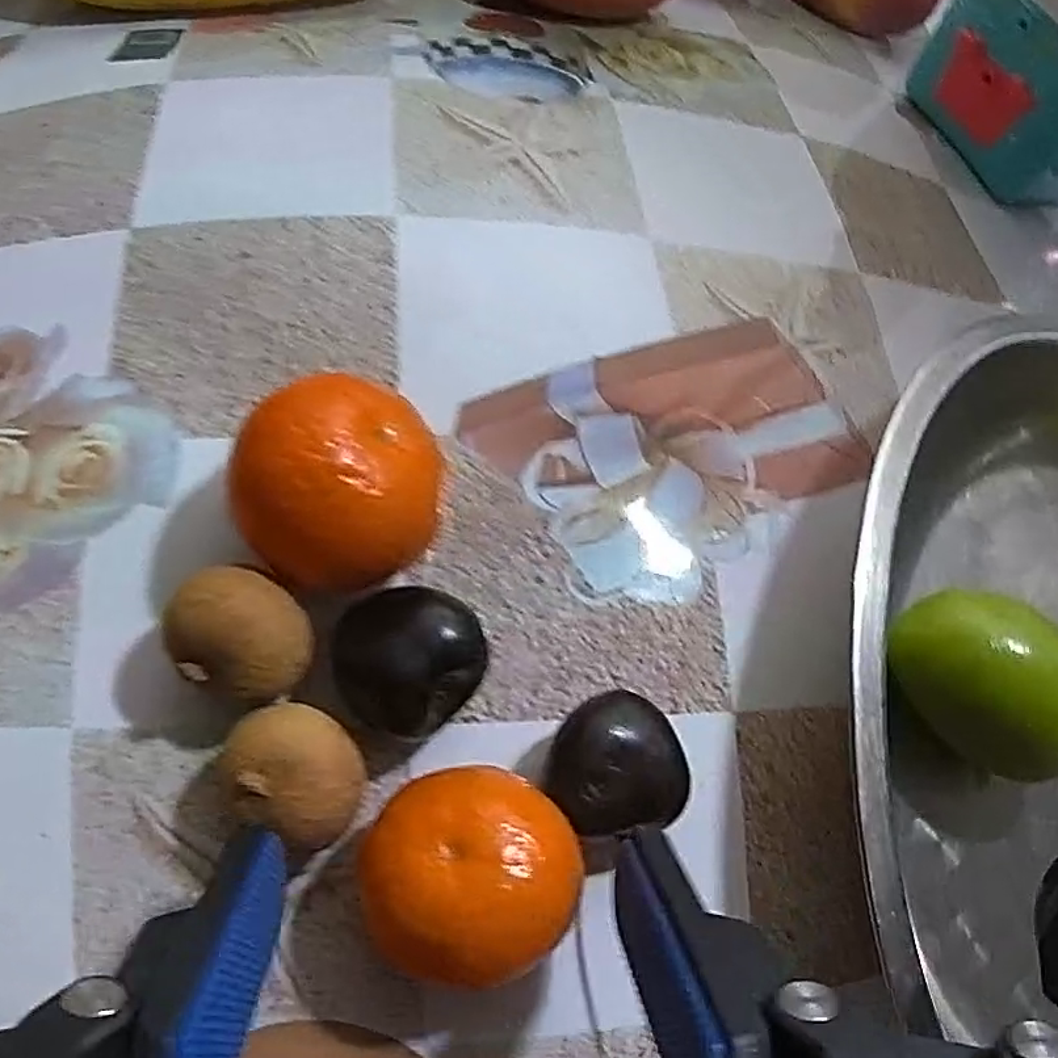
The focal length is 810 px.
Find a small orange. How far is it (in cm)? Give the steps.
Location: (467, 870)
Edges: (360, 893), (581, 861)
Apparent size = √((581 - 360)² + (893 - 861)²) = 223 px
Physical size ≈ 3.5 cm
Depth = focal length × physical size / apparent size = 810 × 3.5 / 223 = 12.7 cm
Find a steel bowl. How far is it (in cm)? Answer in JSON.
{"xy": [1036, 469], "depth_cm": 18.5}
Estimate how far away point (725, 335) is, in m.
0.184
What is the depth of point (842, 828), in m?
0.156
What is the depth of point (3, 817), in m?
0.140
